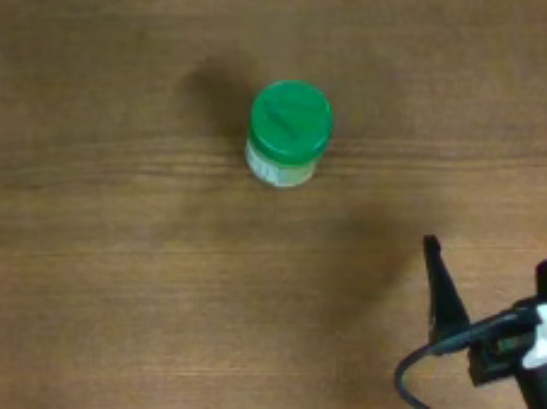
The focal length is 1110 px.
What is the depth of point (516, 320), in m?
0.700
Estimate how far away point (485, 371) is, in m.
0.716
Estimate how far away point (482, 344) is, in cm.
69.8
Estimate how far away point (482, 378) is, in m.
0.735
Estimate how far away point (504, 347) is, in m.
0.701
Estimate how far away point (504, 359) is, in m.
0.699
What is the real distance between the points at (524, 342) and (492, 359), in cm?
2.3
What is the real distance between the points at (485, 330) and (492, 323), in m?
0.007
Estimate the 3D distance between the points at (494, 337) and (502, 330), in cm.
0.7
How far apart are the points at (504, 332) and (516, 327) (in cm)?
0.8
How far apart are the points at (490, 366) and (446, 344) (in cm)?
3.0
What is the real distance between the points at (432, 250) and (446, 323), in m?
0.062
